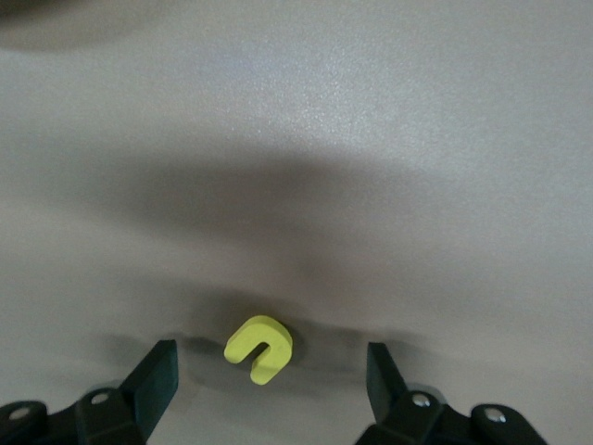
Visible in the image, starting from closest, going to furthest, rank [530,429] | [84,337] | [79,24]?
[530,429] → [79,24] → [84,337]

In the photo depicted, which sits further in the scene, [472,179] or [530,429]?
[472,179]

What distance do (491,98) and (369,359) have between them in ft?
0.36

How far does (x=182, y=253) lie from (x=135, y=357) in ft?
0.17

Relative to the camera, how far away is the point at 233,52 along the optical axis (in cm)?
13.1

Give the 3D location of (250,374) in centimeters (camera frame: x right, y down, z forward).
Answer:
(-2.0, 6.2, 14.8)

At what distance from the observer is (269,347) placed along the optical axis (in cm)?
15.0

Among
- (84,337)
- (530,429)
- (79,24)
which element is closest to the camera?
(530,429)

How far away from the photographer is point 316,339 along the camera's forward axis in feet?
0.50

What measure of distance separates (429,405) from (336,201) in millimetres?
76

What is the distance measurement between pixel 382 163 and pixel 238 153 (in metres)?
0.06

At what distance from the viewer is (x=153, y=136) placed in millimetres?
137

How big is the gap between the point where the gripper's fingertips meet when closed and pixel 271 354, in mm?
18

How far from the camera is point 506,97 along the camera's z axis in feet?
0.44

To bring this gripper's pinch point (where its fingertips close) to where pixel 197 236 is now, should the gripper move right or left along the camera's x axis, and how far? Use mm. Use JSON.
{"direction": "left", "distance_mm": 30}

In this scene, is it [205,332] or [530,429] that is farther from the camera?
[205,332]

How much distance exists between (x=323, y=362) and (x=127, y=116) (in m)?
0.13

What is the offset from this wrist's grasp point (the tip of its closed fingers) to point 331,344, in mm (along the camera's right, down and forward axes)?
(25, -8, -10)

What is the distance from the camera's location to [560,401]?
159 mm

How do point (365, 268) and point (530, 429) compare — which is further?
point (365, 268)

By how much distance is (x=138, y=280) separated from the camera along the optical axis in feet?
0.49

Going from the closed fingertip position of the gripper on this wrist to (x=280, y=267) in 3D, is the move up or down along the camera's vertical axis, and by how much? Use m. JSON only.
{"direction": "up", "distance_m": 0.042}

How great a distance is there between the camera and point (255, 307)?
0.15 meters

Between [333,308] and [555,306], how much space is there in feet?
0.31

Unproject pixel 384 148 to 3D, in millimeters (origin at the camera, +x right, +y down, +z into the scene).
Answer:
(33, -29, 138)

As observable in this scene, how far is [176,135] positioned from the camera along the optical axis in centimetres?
13.7

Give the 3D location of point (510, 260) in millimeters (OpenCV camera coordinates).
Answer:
(87, 15, 146)
